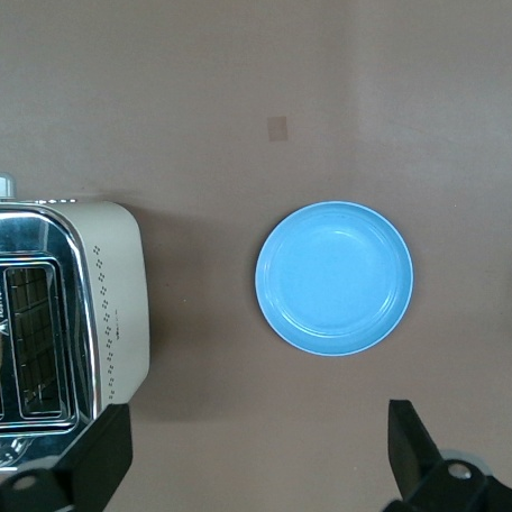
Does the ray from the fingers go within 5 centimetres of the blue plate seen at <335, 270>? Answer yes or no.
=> No.
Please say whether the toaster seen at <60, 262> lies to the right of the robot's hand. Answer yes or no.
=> No.
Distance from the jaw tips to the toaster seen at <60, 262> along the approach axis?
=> Roughly 0.213 metres.
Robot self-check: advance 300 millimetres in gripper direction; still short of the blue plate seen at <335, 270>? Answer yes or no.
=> Yes.
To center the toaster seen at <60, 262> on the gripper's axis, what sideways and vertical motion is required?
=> Left: 0.189 metres / up: 0.031 metres.
